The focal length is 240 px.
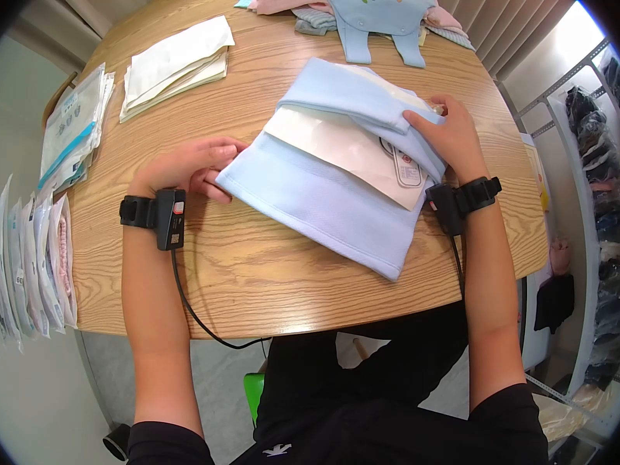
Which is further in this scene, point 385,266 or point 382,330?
point 382,330

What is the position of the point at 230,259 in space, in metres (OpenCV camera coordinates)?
(-0.105, 0.036, 0.301)

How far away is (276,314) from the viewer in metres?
0.292

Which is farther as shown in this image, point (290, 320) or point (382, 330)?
point (382, 330)

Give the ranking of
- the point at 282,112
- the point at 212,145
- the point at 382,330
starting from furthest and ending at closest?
1. the point at 382,330
2. the point at 282,112
3. the point at 212,145

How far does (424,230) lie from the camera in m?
0.301

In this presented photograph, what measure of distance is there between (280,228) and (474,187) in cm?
25.5

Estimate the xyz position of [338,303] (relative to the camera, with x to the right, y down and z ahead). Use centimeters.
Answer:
(3.7, 8.9, 29.2)

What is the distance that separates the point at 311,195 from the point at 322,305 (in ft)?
0.453

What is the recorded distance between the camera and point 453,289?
0.291 metres

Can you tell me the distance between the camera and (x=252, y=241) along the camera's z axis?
30.4 centimetres

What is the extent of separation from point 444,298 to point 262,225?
27.2cm

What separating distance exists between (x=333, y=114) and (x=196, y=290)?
31.3 centimetres

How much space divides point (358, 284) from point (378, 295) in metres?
0.032

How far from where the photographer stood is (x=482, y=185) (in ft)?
0.765

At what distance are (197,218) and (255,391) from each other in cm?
54.1

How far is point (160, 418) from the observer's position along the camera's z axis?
0.153 metres

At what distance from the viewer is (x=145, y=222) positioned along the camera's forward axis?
8.98 inches

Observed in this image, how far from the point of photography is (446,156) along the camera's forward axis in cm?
26.5

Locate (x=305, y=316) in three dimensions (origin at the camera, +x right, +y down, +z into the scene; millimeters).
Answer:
(-5, 106, 291)

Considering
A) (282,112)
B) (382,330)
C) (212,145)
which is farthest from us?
(382,330)

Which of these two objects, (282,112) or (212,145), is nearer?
(212,145)

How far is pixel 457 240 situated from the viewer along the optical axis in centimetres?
29.9
